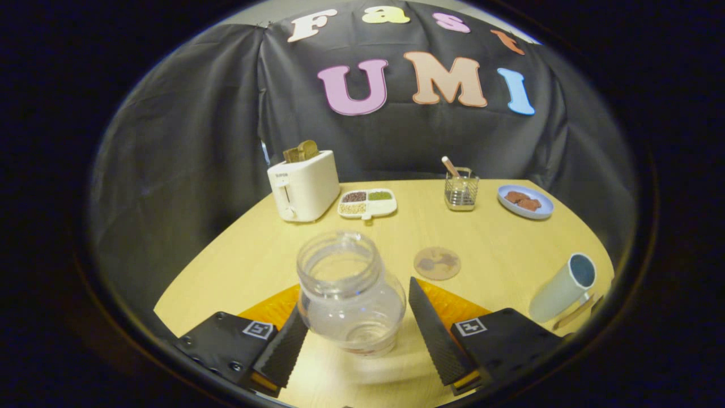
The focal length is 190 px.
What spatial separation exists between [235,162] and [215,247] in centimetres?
42.4

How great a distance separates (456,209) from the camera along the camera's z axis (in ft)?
1.336

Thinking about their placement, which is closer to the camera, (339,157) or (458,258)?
(458,258)

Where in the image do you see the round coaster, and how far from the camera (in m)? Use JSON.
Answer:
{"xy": [436, 263], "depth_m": 0.272}

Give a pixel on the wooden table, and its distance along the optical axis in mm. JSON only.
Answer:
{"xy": [510, 249], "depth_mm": 279}

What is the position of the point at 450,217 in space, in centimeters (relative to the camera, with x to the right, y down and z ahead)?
(18.4, 1.7, 38.5)

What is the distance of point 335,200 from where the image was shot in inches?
20.22

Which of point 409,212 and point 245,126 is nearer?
point 409,212

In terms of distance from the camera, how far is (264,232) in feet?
1.281

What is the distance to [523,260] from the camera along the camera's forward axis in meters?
0.247

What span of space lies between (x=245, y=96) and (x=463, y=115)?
3.034 ft

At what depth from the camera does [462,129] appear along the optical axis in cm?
62.2

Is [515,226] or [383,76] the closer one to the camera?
[515,226]

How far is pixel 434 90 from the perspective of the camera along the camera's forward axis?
21.60 inches

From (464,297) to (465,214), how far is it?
242 mm

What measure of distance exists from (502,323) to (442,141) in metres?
0.755

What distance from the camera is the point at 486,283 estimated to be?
0.225 metres

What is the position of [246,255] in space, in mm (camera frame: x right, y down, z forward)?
(-255, 106, 319)

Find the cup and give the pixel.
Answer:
(563,288)

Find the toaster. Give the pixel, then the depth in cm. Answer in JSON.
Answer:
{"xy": [303, 185], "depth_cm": 37.0}

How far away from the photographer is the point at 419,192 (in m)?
0.499
